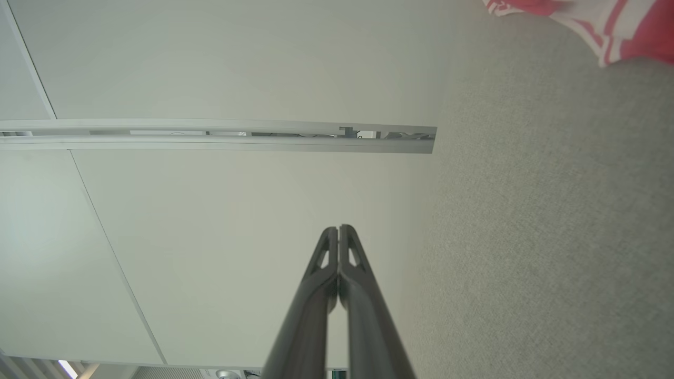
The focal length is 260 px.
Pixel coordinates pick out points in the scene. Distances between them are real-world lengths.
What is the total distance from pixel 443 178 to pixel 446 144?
42 millimetres

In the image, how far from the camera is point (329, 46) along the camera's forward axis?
1.913 feet

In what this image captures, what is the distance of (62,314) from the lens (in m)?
0.903

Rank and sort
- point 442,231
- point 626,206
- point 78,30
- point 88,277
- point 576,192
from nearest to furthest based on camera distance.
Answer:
point 626,206
point 576,192
point 442,231
point 78,30
point 88,277

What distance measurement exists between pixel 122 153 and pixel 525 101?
87.1cm

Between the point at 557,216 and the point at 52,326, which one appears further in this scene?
the point at 52,326

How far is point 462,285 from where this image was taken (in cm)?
25.3

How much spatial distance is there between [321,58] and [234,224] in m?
0.510

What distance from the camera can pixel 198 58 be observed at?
59.5cm

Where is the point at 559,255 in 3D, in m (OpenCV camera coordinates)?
(0.130, 0.026, 0.148)

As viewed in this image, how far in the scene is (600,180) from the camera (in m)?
0.126

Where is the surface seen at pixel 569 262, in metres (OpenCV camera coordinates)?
(0.130, 0.029, 0.141)

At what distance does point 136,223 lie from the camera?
0.767 m

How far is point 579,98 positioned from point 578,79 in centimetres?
1.1

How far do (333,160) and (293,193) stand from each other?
148mm

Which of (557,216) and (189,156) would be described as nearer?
(557,216)

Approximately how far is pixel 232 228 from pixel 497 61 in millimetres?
741

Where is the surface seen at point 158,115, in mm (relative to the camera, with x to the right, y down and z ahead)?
(-457, -243, 652)

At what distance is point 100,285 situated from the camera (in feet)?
2.785

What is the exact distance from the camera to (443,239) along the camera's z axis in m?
0.306

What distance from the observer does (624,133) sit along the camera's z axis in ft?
0.378

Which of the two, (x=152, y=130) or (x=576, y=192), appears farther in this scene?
(x=152, y=130)

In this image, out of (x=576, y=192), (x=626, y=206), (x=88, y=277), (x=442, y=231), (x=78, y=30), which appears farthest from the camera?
(x=88, y=277)
